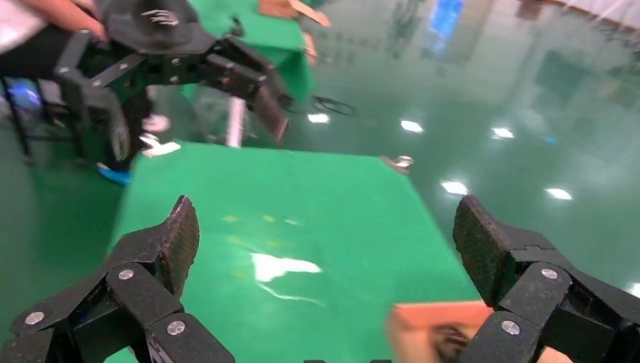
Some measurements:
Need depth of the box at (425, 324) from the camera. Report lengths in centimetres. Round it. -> About 60 cm.
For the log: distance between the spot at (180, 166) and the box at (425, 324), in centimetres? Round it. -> About 53 cm, straight-line.
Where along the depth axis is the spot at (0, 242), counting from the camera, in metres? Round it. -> It's roughly 1.26 m from the lens.
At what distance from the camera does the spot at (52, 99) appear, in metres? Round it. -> I'd estimate 1.68 m.
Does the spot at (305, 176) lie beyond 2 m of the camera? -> no
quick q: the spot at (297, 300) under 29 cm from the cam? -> no
